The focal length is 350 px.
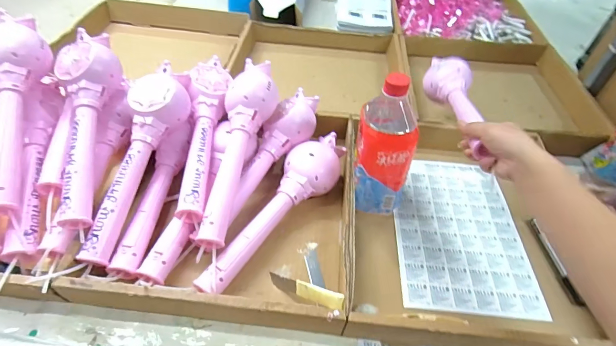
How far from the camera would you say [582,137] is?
0.627 metres

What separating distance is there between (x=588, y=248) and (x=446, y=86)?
0.376 metres

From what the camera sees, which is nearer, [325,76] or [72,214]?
[72,214]

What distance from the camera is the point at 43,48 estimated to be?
1.680 feet

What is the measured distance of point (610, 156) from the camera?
1.803 feet

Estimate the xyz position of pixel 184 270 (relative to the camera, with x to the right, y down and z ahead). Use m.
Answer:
(-0.169, 0.133, 0.472)

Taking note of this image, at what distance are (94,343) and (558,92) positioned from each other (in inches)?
38.65

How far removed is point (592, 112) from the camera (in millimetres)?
707

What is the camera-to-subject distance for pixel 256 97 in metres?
0.524

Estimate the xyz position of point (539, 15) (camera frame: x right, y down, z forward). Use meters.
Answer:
(0.794, -0.542, 1.191)

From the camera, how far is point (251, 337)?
418mm

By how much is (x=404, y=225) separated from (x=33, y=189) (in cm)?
52.8

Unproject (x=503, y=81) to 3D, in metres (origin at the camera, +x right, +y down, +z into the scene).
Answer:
(0.433, -0.202, 0.768)

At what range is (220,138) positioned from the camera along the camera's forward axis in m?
0.554

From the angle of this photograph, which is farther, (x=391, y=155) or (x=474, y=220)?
(x=474, y=220)

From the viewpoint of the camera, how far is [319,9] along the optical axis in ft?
3.526

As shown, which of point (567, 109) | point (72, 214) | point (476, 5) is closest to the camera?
point (72, 214)

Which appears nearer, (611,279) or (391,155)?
(611,279)

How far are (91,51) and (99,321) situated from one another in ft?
1.229

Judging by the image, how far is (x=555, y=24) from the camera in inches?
43.84

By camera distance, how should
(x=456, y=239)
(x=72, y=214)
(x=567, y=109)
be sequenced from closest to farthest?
(x=72, y=214) → (x=456, y=239) → (x=567, y=109)

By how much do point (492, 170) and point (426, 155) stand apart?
0.217 metres

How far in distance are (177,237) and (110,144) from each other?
193mm
